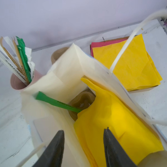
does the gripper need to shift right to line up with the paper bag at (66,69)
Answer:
no
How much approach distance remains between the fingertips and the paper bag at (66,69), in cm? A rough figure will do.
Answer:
9 centimeters
